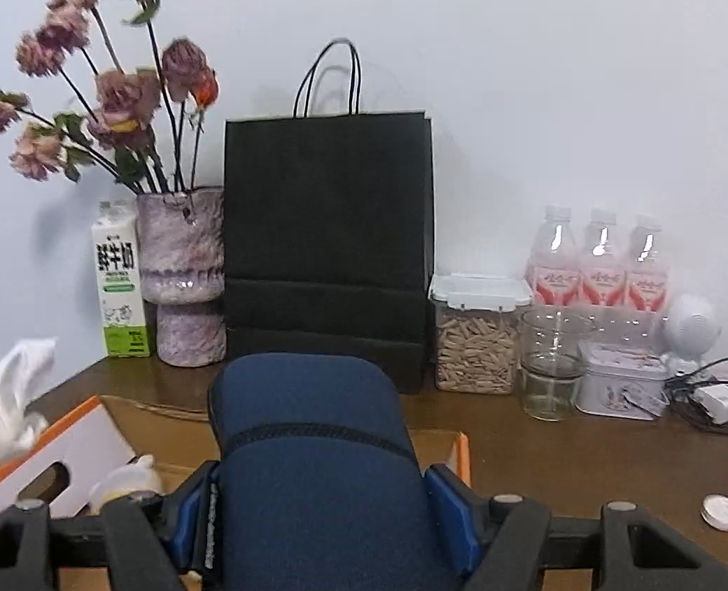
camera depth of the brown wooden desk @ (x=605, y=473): 438mm.
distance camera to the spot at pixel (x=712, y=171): 573mm.
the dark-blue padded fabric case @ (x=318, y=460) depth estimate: 112mm.
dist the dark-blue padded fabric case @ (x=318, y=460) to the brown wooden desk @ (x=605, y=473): 426mm.
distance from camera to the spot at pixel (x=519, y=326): 585mm.
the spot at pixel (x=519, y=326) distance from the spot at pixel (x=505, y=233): 141mm.
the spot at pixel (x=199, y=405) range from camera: 583mm.
